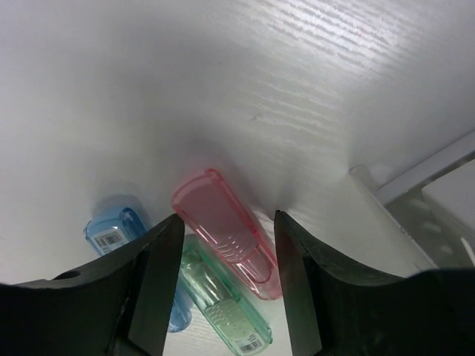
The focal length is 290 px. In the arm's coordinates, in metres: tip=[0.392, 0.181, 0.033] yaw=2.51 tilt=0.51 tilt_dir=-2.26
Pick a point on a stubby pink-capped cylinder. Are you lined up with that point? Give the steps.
Stubby pink-capped cylinder: pixel (205, 202)
Going straight down, the gripper lands at: (228, 217)
Gap right in the image: about -0.011 m
Gap up in the image: about 0.013 m
Image right, in the arm's axes = (cos(yaw), sin(yaw)) = (cos(2.51), sin(2.51)) = (-0.807, 0.590)
Image up, in the arm's axes = (-sin(yaw), cos(yaw)) = (-0.590, -0.807)
Move = gap right * image right + gap up * image up = -0.011 * (-0.807, 0.590) + 0.013 * (-0.590, -0.807) = (0.001, -0.017) m
New position = tip + move = (0.392, 0.181) + (0.001, -0.017) = (0.393, 0.164) m
Distance to move = sqrt(0.001^2 + (-0.017)^2) = 0.017 m
Lined up (within 0.02 m)? 0.017 < 0.02, so yes
